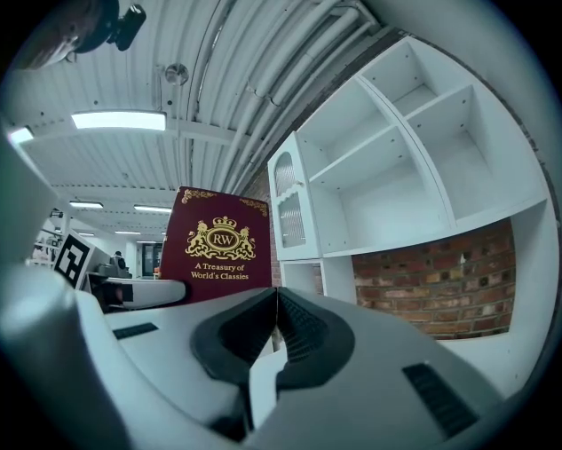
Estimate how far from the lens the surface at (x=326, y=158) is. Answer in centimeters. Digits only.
72

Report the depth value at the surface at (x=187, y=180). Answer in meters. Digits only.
2.33

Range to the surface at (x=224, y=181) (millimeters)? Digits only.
2077

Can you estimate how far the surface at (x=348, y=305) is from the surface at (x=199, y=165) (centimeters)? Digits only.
277

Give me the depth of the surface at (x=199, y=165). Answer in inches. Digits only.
82

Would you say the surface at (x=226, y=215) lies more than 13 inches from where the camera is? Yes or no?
No.

